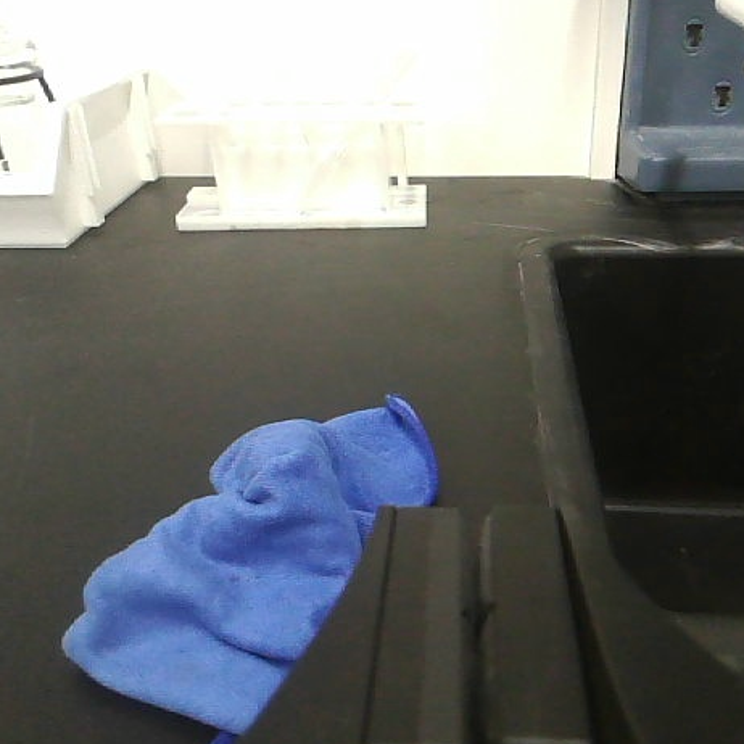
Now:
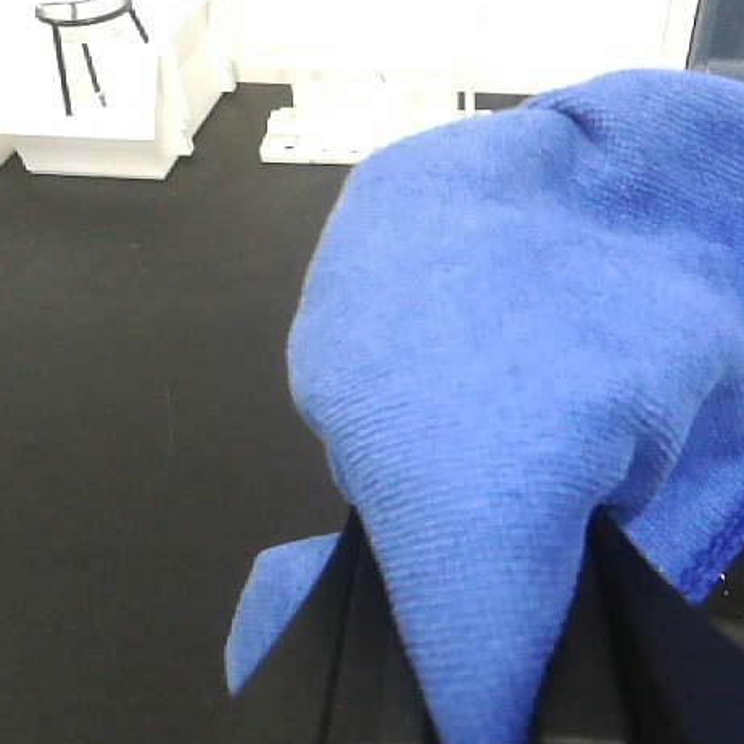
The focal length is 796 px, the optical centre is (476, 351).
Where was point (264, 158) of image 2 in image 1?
[180, 226]
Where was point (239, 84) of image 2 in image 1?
[162, 177]
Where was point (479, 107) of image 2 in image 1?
[412, 182]
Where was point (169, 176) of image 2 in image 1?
[73, 244]
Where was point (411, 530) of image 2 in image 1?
out of view
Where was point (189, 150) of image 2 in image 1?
[97, 222]
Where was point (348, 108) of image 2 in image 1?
[272, 173]
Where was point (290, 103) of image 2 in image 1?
[213, 183]
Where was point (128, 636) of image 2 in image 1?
out of view
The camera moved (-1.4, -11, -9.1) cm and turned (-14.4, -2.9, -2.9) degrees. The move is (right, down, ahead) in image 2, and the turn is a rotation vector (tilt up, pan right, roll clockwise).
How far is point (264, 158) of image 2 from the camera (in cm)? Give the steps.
Same point in image 1: (180, 226)
Lens distortion: small
With the camera's turn undone = (180, 226) rotated by (14.4, 2.9, 2.9) degrees = (217, -3)
Shift in y = -3 − 158 = -161 px
Pixels from centre = -3 − 351 = -354 px
Depth = (focal length × move down − pixels from centre × move ahead) / shift = (796 × (-11) − (-354) × (-9.1)) / (-161) = (-8756 − 3221.4) / (-161) = -11977.4 / (-161) = 74.4 cm
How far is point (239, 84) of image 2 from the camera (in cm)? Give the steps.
Same point in image 1: (162, 177)
Lens distortion: small
With the camera's turn undone = (162, 177) rotated by (14.4, 2.9, 2.9) degrees = (196, -61)
Shift in y = -61 − 84 = -145 px
Pixels from centre = -61 − 351 = -412 px
Depth = (focal length × move down − pixels from centre × move ahead) / shift = (796 × (-11) − (-412) × (-9.1)) / (-145) = (-8756 − 3749.2) / (-145) = -12505.2 / (-145) = 86.2 cm
